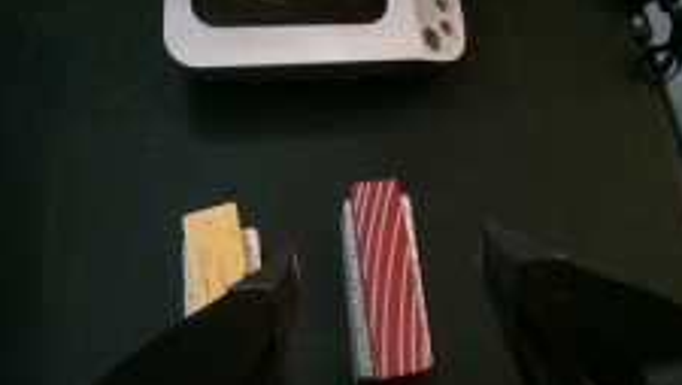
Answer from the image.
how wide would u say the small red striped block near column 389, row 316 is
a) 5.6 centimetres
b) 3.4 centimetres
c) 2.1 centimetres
b
